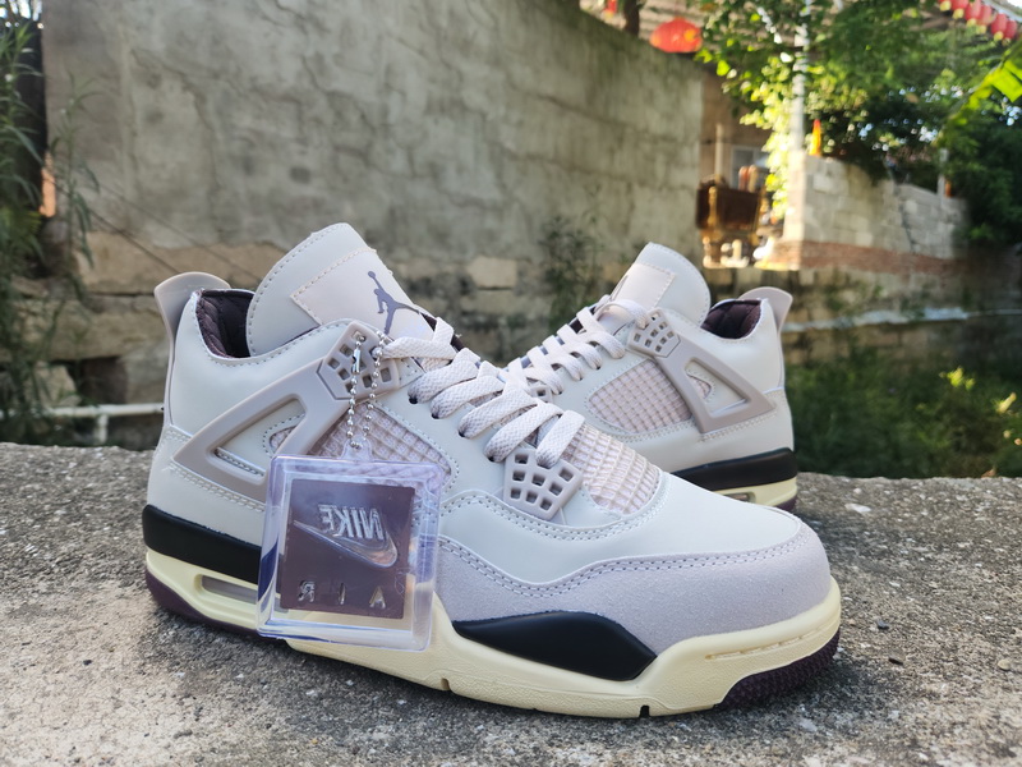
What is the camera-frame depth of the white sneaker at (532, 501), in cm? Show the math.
Edge pixels: (165, 389), (838, 591)
Physical span across the view ≈ 29.0 cm
Span in the image = √((838 - 165)² + (591 - 389)²) = 703 px
Focal length ≈ 680 px
Depth = focal length · physical span / span in the image = 680 · 29.0 / 703 = 28.1 cm
